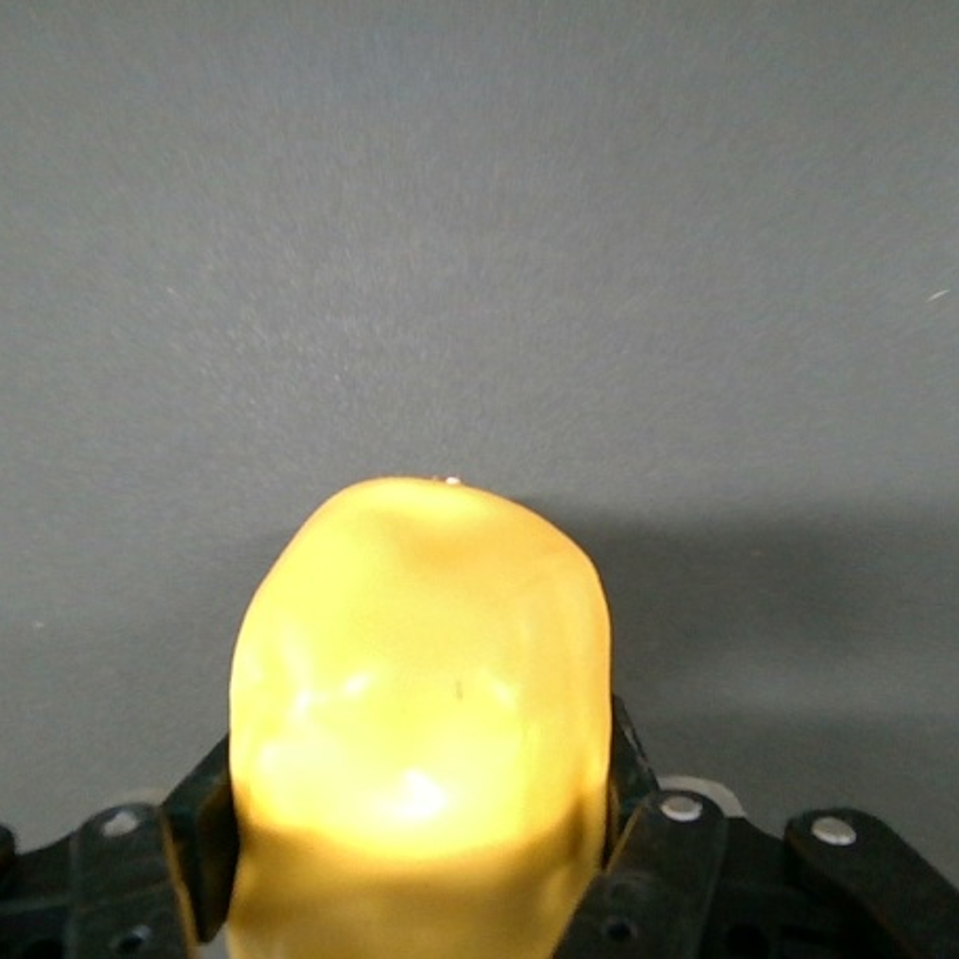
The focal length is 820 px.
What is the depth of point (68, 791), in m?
0.195
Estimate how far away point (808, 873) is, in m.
0.104
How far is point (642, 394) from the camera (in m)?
0.185
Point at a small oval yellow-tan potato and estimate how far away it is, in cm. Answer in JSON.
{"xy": [423, 726], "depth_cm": 11.9}
